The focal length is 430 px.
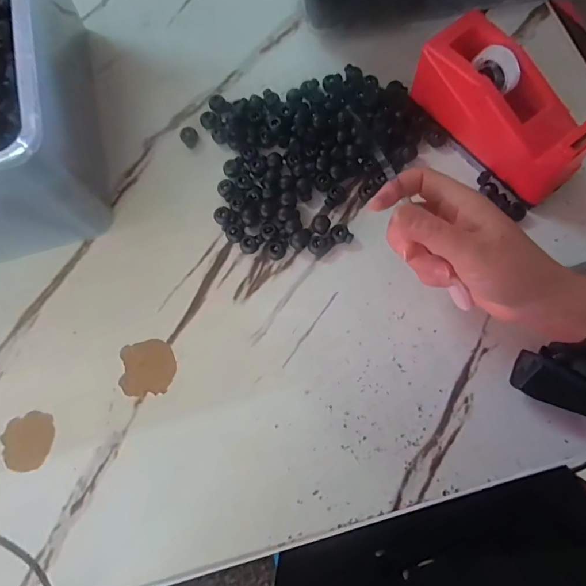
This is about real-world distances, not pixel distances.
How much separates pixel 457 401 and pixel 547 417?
0.065 m

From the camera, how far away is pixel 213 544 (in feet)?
1.021

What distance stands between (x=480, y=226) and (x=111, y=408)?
0.296 m

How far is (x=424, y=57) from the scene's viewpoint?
33.7 centimetres

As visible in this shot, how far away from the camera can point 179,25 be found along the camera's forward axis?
448 millimetres

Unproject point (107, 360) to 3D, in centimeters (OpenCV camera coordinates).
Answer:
(-14.5, 5.3, 35.2)

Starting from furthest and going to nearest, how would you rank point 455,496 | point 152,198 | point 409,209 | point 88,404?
1. point 152,198
2. point 88,404
3. point 455,496
4. point 409,209

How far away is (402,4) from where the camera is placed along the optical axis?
377 millimetres

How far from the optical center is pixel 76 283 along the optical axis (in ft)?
1.228

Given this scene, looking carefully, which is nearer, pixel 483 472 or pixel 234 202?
pixel 483 472

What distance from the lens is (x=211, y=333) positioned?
352mm

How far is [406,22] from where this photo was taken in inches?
15.49

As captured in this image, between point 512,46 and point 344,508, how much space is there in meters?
0.363

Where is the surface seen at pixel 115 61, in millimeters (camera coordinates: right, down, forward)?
(-176, -230, 429)

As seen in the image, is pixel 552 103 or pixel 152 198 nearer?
pixel 552 103

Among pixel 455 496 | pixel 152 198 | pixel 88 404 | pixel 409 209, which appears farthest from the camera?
pixel 152 198

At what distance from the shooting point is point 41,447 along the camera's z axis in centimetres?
34.0

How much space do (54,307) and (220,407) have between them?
16.2 centimetres

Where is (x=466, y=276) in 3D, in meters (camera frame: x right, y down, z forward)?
(0.106, -0.010, 0.257)

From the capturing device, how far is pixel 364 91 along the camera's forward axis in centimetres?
39.0

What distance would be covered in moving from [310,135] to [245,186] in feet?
0.237

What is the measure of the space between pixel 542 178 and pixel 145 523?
387 millimetres

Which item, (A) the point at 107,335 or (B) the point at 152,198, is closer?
(A) the point at 107,335
